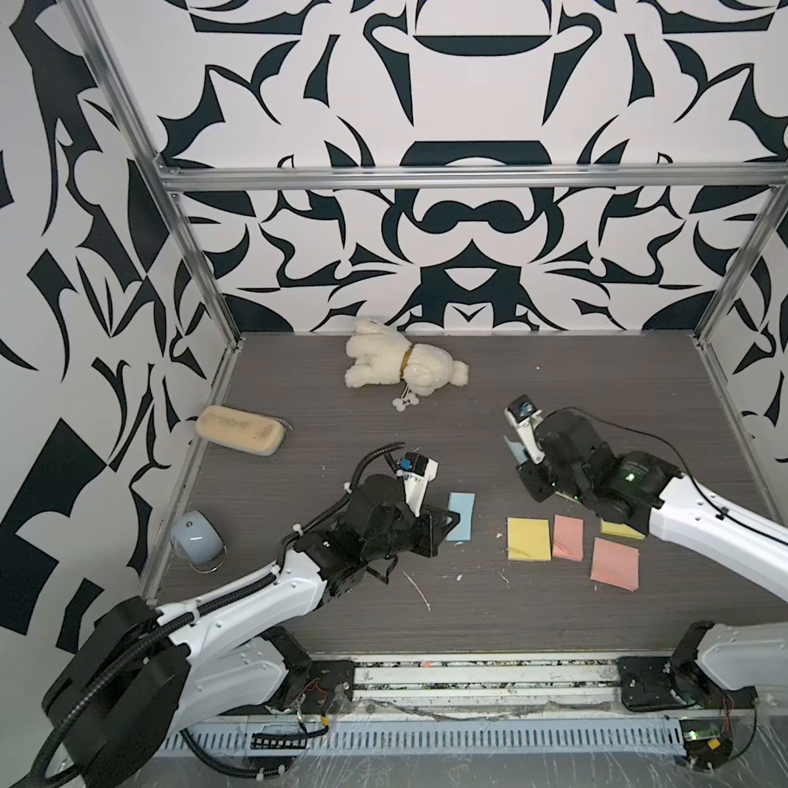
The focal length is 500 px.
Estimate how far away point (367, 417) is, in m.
1.08
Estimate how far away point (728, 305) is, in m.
1.17
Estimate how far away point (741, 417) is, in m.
1.14
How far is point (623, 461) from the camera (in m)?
0.59
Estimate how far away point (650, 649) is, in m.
0.79
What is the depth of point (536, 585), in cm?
85.4
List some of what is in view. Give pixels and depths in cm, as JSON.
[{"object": "yellow memo pad", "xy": [526, 540], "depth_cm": 90.3}, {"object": "large pink memo pad", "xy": [612, 563], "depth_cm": 86.6}, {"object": "beige oval sponge", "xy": [231, 427], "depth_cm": 99.7}, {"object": "cream plush teddy bear", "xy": [376, 350], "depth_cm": 105.4}]
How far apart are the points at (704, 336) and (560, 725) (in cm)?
93.8
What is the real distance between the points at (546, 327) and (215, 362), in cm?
82.6
